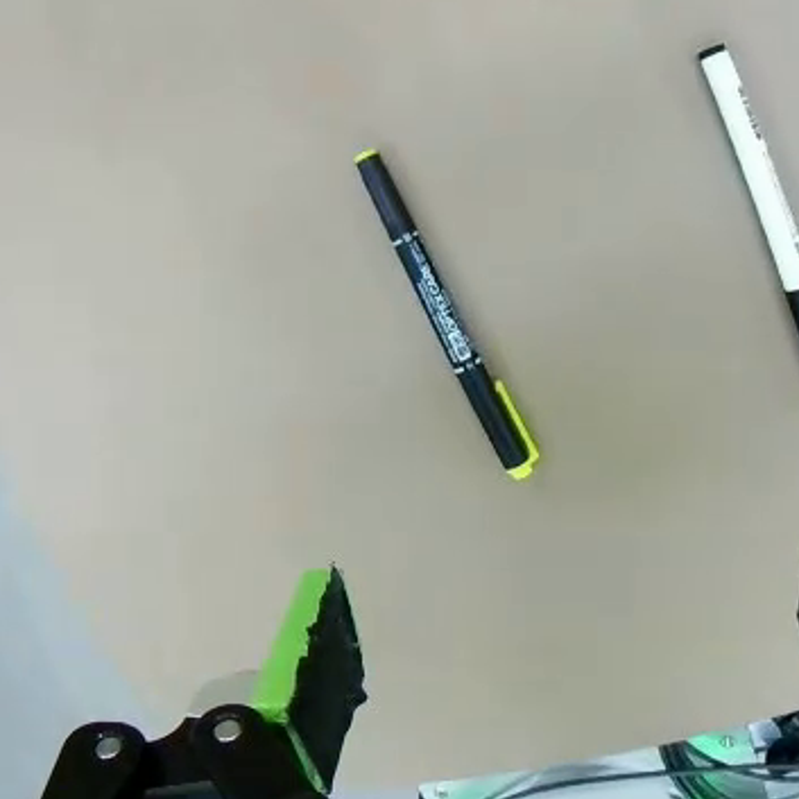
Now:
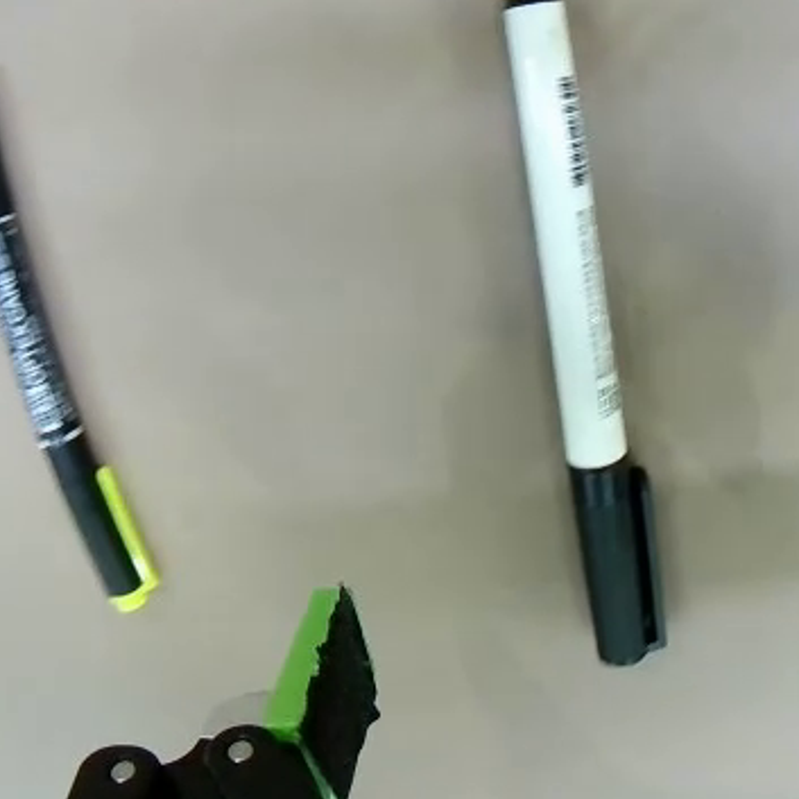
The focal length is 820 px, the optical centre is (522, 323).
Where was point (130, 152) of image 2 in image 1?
[497, 177]
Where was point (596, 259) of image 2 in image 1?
[775, 175]
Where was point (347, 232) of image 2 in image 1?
[639, 194]
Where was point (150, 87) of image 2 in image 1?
[504, 137]
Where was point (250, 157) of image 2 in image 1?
[575, 165]
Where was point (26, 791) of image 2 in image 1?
[404, 714]
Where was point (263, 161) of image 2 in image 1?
[583, 165]
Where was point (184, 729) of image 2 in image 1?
[556, 583]
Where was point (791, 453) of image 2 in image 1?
out of view
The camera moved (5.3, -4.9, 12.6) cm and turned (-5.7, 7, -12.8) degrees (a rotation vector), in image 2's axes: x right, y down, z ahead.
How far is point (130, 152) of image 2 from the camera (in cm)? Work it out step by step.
In image 1: (497, 177)
Lens distortion: too large to triangulate
Estimated depth ≈ 15.5 cm
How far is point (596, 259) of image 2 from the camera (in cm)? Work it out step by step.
In image 1: (775, 175)
Lens distortion: too large to triangulate
Estimated depth ≈ 14.9 cm
